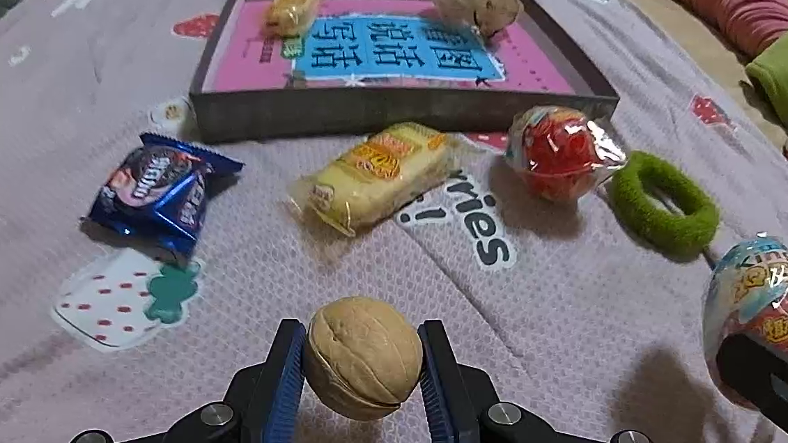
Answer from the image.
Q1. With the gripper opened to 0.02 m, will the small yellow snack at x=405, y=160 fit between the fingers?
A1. no

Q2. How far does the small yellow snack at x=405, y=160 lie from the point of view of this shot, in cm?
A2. 21.7 cm

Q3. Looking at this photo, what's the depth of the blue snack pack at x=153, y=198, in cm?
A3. 19.0 cm

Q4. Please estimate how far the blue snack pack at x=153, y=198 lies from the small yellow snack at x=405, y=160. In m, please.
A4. 0.127 m

